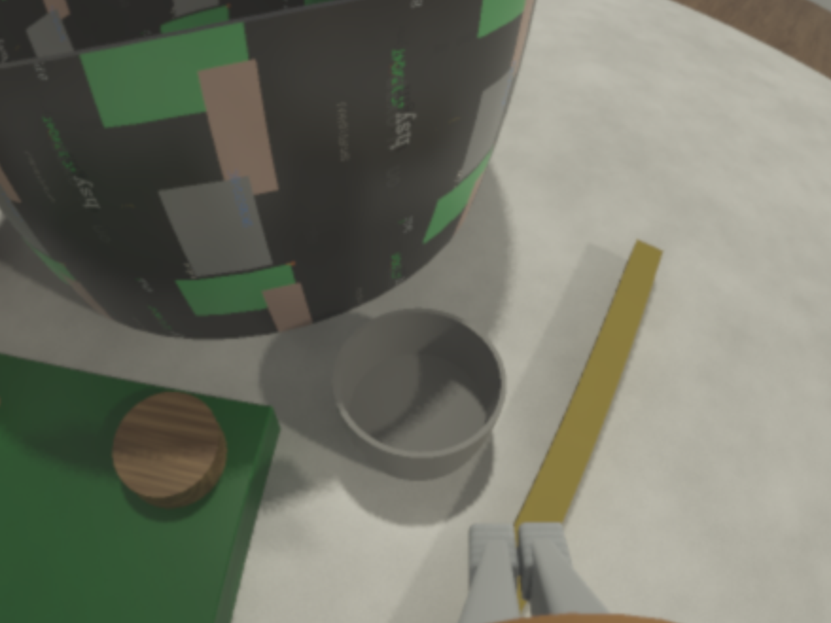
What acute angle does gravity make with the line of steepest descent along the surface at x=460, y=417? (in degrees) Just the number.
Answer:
90
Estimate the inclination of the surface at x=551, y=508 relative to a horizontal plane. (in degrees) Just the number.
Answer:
0
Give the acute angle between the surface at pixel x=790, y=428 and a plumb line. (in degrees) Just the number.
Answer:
90
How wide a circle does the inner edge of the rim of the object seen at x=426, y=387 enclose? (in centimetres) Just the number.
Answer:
4.8
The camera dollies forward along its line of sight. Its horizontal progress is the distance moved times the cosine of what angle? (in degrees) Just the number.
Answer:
52
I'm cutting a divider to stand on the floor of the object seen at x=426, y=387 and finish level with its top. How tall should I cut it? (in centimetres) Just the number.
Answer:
2.1
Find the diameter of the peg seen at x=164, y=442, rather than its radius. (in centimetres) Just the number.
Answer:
3.3
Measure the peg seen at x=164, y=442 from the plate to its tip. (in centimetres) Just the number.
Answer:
0.9
